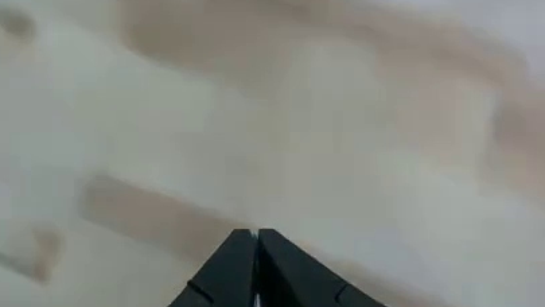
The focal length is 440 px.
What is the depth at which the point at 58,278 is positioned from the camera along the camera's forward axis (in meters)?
0.142

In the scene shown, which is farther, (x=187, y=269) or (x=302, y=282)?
(x=187, y=269)

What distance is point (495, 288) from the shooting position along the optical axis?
15.5cm

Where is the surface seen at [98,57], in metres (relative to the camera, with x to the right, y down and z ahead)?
(-0.065, -0.036, 0.160)

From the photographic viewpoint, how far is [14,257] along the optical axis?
0.465 feet

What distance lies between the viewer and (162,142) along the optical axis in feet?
0.511

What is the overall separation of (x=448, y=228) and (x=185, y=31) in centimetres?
11.9

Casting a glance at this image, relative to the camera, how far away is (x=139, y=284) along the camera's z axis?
144mm

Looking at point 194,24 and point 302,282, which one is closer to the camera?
point 302,282

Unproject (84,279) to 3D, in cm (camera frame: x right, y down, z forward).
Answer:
(-6.5, 4.3, 14.3)

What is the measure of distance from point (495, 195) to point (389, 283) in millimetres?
49

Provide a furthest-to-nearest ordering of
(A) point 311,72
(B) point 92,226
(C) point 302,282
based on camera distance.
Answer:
(A) point 311,72, (B) point 92,226, (C) point 302,282

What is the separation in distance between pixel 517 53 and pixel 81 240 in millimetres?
174

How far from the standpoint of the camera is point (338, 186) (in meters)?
0.158

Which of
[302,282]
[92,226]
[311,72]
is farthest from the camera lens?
[311,72]

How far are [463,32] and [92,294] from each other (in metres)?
0.166

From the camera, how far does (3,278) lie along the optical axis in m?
0.140

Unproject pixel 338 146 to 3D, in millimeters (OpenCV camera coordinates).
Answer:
(23, -2, 161)

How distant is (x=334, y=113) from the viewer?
0.538 ft

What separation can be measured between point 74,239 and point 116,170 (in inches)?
1.11

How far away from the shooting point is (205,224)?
0.151m

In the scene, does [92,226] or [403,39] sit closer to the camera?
[92,226]

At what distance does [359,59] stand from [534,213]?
82 mm
